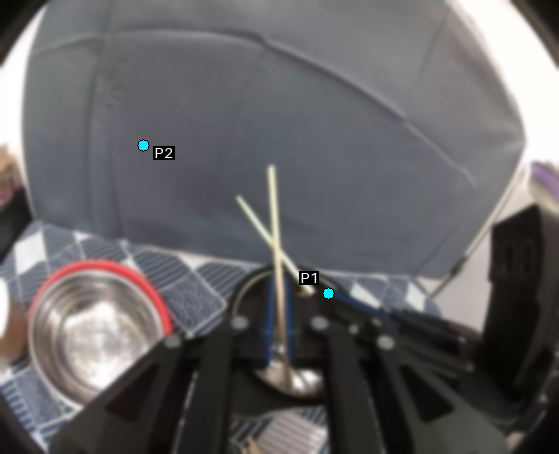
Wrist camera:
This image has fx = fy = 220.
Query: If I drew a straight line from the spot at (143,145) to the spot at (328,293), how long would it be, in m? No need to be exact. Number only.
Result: 0.25
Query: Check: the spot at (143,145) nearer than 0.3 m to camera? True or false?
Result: True.
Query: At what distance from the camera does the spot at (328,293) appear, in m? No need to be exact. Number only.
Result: 0.13
